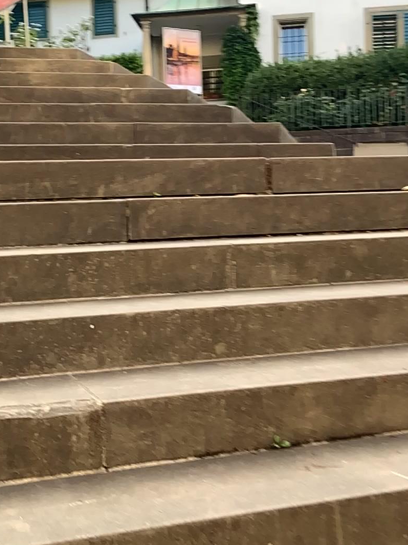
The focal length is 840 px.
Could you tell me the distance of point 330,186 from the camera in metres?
3.34

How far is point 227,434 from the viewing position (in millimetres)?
1989

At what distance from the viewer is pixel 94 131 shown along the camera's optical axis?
15.1 feet

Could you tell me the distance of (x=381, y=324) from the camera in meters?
2.41

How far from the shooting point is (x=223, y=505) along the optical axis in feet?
5.37

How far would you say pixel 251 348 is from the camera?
228 cm

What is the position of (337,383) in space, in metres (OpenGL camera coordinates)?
(0.32, -0.26, -2.08)

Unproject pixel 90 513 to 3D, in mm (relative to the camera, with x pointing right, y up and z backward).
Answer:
(-212, -445, -1596)

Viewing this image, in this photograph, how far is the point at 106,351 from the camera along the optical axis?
7.37 ft

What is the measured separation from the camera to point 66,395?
1946 mm

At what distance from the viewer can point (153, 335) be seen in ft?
7.57
